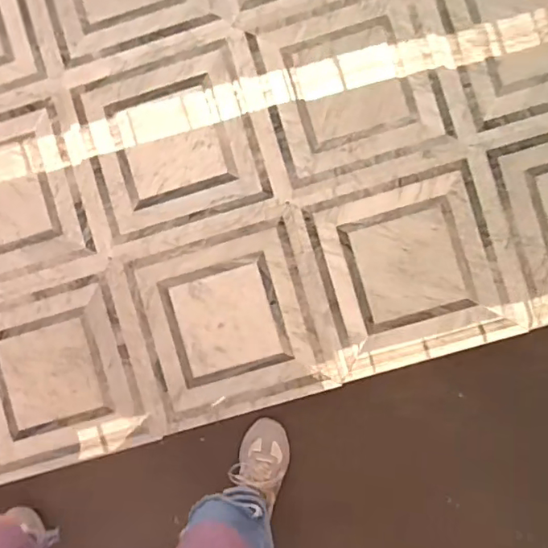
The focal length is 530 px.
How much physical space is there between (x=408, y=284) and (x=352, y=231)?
16.1 cm

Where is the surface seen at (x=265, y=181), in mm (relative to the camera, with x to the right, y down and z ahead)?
(-17, -196, 1149)

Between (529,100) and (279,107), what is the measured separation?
52.1 centimetres

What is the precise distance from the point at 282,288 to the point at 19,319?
579 millimetres

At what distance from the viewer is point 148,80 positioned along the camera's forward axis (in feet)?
3.856

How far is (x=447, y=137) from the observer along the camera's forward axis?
113.6 centimetres

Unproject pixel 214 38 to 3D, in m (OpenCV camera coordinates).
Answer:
(-0.128, -0.505, 1.171)

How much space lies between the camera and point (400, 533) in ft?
3.631

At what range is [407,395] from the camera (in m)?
1.101

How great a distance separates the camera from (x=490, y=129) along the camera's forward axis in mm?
1140

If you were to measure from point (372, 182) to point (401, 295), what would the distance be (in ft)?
0.805

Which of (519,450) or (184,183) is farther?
(184,183)

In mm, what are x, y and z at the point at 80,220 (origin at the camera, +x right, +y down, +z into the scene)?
(-420, -115, 1157)

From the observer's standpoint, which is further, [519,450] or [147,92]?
[147,92]

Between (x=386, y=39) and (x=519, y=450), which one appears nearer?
(x=519, y=450)

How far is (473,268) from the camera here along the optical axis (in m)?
1.111

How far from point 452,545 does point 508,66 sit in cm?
99.9

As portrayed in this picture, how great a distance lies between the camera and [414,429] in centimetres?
110.6

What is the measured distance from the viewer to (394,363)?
109.6 cm

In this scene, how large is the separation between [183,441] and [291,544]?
0.316m

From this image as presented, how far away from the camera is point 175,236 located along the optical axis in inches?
45.10
